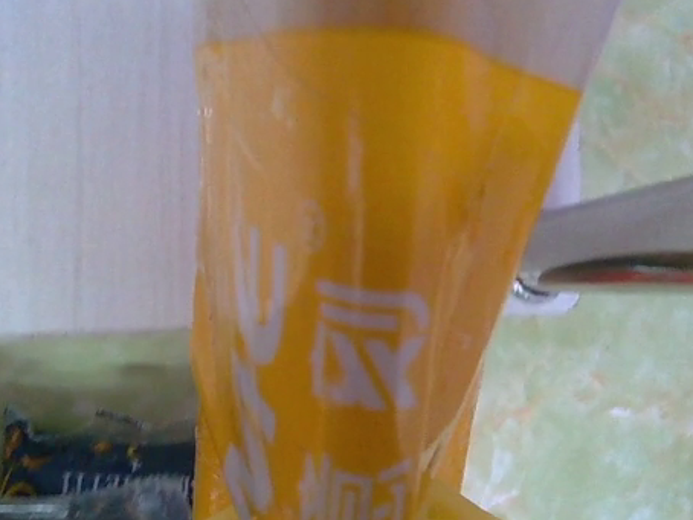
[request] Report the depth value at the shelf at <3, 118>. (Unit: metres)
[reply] Looking through the camera, the shelf at <3, 118> is about 0.114 m away.
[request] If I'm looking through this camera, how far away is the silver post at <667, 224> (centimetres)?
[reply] Measured from the camera, the silver post at <667, 224> is 14.6 cm away.
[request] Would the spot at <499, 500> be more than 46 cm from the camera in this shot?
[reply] no
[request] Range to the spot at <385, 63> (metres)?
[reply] Along the camera's viewing axis, the spot at <385, 63> is 0.061 m out.
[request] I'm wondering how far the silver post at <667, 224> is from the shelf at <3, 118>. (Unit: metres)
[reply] The distance separating the shelf at <3, 118> and the silver post at <667, 224> is roughly 0.149 m.
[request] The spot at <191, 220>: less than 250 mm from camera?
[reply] yes
